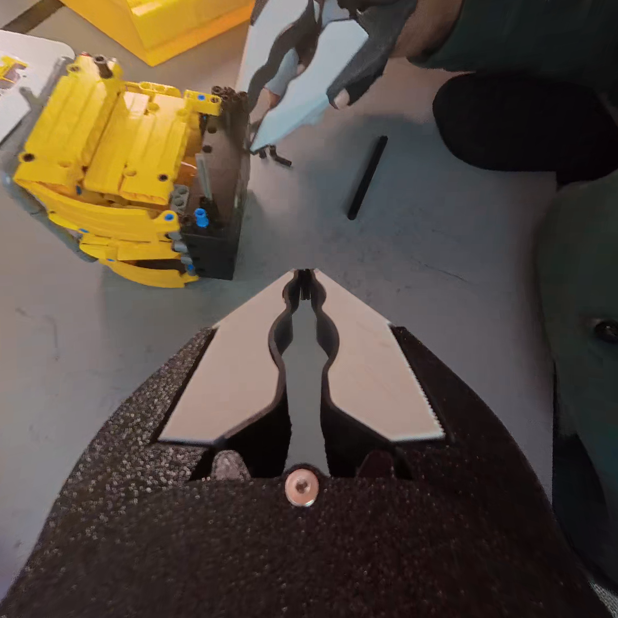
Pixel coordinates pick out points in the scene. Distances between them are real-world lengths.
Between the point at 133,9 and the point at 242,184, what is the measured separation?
0.219m

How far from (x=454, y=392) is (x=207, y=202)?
0.476ft

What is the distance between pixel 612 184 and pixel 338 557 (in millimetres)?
293

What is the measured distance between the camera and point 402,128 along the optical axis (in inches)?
11.66

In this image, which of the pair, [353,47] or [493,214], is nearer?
[353,47]

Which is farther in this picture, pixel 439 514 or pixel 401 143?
pixel 401 143

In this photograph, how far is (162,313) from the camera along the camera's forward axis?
0.690 feet

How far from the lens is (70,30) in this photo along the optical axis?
1.057ft

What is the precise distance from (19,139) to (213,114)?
98mm

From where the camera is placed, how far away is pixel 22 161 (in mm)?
134

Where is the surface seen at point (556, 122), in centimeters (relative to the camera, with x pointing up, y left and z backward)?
(18.5, -24.4, -28.2)

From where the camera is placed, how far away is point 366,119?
0.978 ft

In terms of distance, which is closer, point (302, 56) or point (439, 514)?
point (439, 514)

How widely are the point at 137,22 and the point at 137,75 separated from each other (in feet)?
0.174

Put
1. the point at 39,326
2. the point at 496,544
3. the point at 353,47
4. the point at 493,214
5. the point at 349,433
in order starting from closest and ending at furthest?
the point at 496,544
the point at 349,433
the point at 353,47
the point at 39,326
the point at 493,214

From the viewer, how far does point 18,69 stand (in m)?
0.285

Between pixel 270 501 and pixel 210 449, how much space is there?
0.063 ft

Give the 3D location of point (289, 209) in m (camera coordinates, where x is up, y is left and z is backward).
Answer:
(0.087, 0.017, -0.251)

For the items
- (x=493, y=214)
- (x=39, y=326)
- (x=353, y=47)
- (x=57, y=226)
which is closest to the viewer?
(x=57, y=226)

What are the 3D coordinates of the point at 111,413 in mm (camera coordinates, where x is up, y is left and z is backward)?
(-65, 125, -185)

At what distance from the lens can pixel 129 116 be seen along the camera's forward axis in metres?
0.161

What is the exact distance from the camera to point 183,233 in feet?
0.488

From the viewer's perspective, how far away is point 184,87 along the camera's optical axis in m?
0.300
